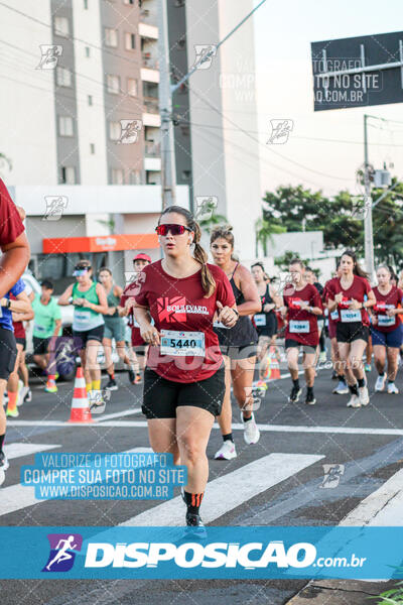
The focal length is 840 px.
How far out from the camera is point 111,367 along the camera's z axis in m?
13.9

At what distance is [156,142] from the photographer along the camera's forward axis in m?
55.8

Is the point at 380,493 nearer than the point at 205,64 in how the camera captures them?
Yes

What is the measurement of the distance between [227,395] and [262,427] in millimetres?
2284

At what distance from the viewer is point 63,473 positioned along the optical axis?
7.28 meters

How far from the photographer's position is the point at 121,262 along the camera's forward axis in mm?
39656

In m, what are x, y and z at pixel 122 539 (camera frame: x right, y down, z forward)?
(-0.47, 1.42, 5.03)

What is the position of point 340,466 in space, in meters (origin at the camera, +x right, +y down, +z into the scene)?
(1.12, 1.33, 6.79)

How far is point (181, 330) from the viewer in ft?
16.5

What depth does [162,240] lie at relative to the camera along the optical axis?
507 cm

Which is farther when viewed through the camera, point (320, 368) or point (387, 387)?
point (320, 368)

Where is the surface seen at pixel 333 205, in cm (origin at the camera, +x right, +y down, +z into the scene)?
(1017, -747, 6444)

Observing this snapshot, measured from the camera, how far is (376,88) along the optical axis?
683 centimetres

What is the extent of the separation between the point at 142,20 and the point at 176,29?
529 cm

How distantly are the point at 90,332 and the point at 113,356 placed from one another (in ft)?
12.0

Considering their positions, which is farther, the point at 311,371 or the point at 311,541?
the point at 311,371

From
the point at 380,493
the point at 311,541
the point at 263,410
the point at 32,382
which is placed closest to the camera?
the point at 311,541

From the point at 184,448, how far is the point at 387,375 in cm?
827

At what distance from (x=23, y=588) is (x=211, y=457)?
351cm

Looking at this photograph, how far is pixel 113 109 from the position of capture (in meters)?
47.5

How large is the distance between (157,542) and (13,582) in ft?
2.92

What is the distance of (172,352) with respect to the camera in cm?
502

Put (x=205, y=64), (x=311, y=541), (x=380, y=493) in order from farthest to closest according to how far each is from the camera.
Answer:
(x=205, y=64)
(x=380, y=493)
(x=311, y=541)
